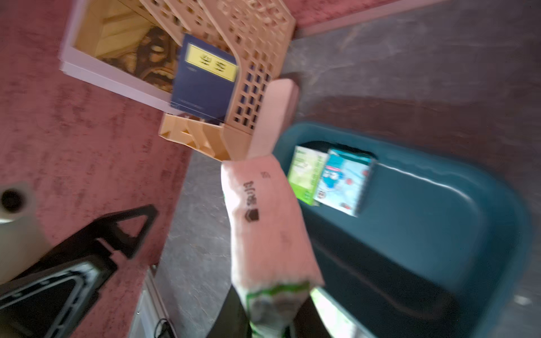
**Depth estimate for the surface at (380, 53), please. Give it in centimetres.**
roughly 27.3 centimetres

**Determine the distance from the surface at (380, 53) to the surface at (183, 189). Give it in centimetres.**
roughly 58.1 centimetres

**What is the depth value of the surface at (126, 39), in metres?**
roughly 0.364 metres

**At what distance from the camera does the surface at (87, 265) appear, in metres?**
roughly 0.143 metres

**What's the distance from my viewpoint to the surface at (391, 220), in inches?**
roughly 8.8 inches

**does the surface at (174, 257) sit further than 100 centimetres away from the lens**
no

